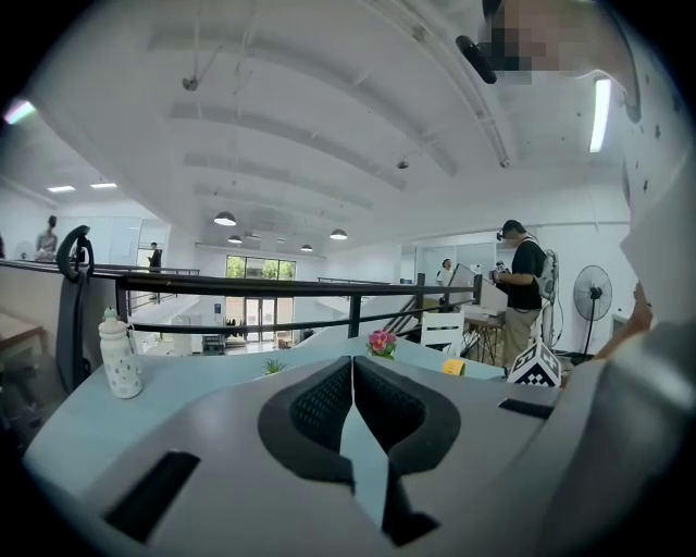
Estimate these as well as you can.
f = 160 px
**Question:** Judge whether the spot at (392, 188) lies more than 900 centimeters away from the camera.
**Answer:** Nope.

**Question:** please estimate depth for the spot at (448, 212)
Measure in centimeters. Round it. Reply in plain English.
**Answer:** The spot at (448, 212) sits 342 centimeters from the camera.

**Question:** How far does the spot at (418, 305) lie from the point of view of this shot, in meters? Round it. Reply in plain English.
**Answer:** The spot at (418, 305) lies at roughly 3.75 meters from the camera.

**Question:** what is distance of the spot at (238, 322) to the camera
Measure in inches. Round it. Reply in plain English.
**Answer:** From the viewpoint of this photo, the spot at (238, 322) is 242 inches away.

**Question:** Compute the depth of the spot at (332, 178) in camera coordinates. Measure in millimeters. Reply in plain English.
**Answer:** The range from the camera to the spot at (332, 178) is 3965 millimeters.

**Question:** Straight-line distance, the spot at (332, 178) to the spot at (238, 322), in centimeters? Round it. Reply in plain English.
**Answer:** The real-world distance between the spot at (332, 178) and the spot at (238, 322) is approximately 664 centimeters.

